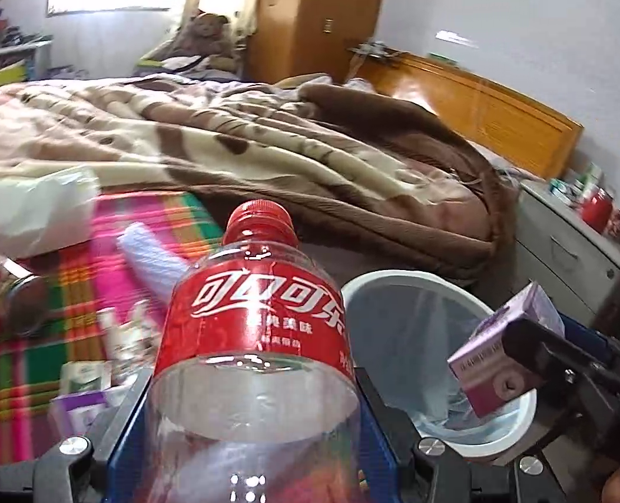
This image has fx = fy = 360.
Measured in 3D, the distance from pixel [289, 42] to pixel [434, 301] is 191.1 centimetres.
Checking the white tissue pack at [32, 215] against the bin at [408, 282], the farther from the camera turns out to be the bin.
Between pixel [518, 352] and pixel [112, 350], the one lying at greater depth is pixel [112, 350].
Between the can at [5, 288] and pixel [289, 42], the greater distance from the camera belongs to pixel [289, 42].
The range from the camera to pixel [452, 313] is 42.5 centimetres.
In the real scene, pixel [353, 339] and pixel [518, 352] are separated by 24.7 centimetres, point to point.
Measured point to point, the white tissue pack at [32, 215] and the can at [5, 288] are 10.9 centimetres apart.
